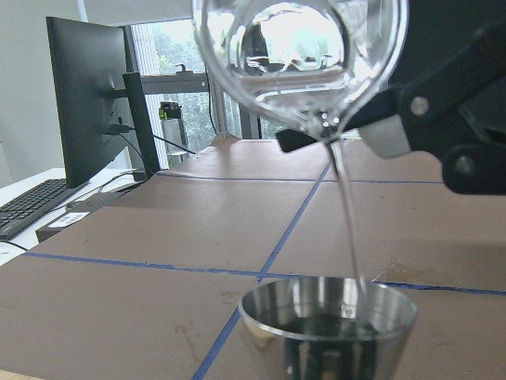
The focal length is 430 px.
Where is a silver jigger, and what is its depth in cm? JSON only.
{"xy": [327, 346], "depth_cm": 9.6}
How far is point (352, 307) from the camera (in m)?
0.137
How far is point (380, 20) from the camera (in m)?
0.103
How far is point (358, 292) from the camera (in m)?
0.135
